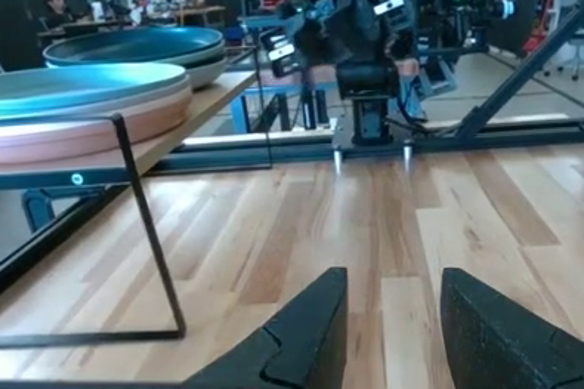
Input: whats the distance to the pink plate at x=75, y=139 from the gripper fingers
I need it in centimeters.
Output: 28.0 cm
